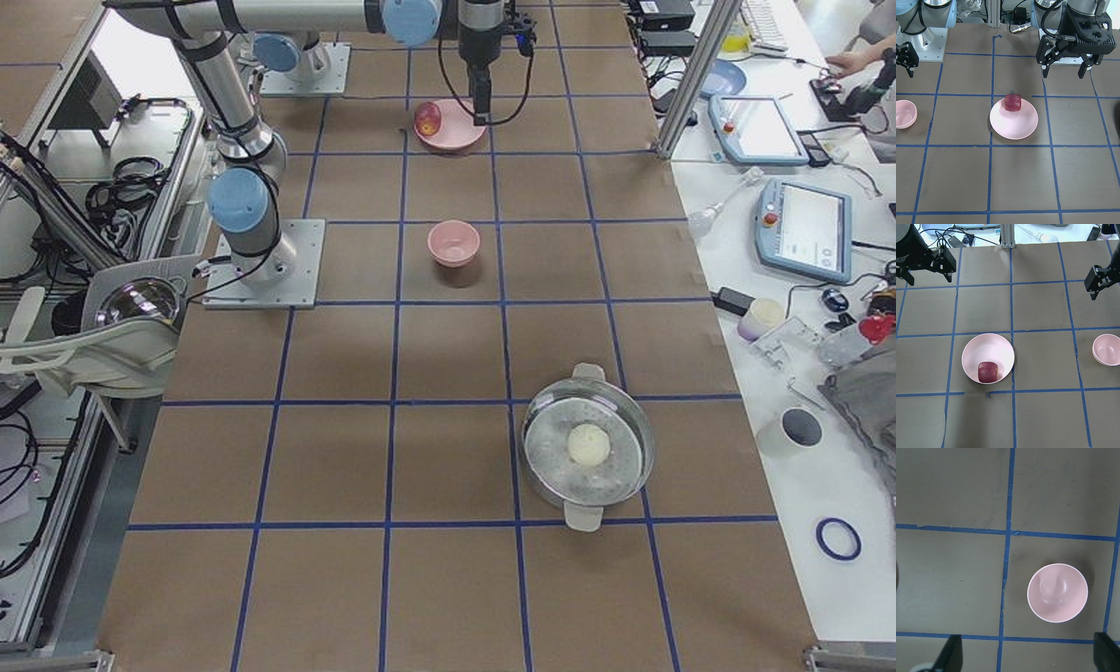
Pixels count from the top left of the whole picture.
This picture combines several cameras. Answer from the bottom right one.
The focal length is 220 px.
So how far away from us is the bowl near (1057,592) in this picture? Give it in centimetres. A rough figure will do.
Answer:
47 centimetres
please estimate depth for the surface at (950,455)
Give it in centimetres. A rough figure will do.
Answer:
43 centimetres
how far away is the surface at (1023,526) from the camera in this shot
Give it in centimetres. A rough figure will do.
Answer:
45 centimetres
Please tell me the depth of the surface at (1104,611) as seen from the camera. Give it in centimetres. A rough figure will do.
Answer:
49 centimetres
Tell me the distance from the viewpoint to the surface at (901,475). Give it in centimetres. A rough figure will do.
Answer:
43 centimetres
How far is the surface at (1093,539) from where the picture was taken? Give it in centimetres. A rough figure will do.
Answer:
46 centimetres
Estimate the camera's range to the surface at (902,550). Give it in centimetres. A rough figure will do.
Answer:
46 centimetres
